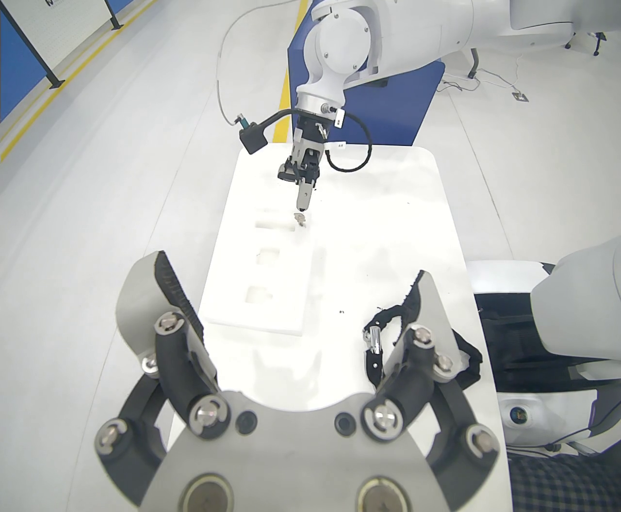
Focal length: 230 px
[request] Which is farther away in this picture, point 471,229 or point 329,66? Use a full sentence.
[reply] Of point 471,229 and point 329,66, the camera is farther from point 471,229.
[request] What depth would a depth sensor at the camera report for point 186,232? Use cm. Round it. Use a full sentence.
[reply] Looking through the camera, point 186,232 is about 132 centimeters away.
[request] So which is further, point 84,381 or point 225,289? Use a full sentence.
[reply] Between point 84,381 and point 225,289, the one lying at greater depth is point 84,381.
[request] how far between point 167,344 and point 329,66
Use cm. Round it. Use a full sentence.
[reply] The distance from point 167,344 to point 329,66 is 39 centimeters.
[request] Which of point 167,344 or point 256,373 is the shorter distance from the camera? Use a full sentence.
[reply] In the comparison between point 167,344 and point 256,373, the closer to the camera is point 167,344.
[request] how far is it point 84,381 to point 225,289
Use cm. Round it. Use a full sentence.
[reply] In the real scene, point 84,381 and point 225,289 are separated by 109 centimeters, point to point.
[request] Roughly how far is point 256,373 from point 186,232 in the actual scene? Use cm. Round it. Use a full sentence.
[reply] The estimated distance from point 186,232 to point 256,373 is 111 centimeters.
